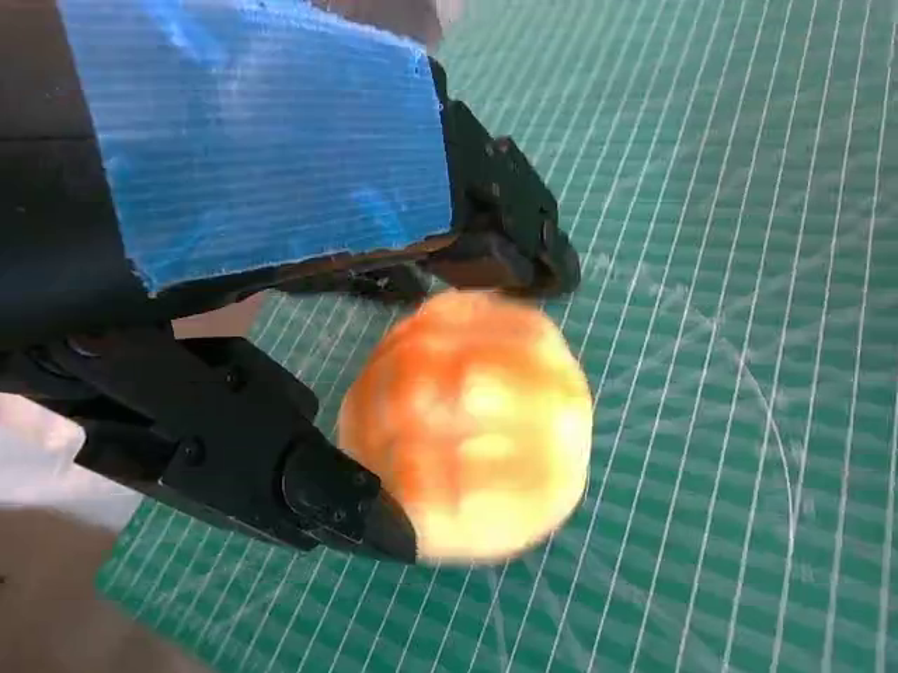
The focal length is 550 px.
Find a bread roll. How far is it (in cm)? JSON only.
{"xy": [469, 422], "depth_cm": 13.8}
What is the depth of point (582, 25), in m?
0.286
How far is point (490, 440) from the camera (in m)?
0.138
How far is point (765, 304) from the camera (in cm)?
17.3
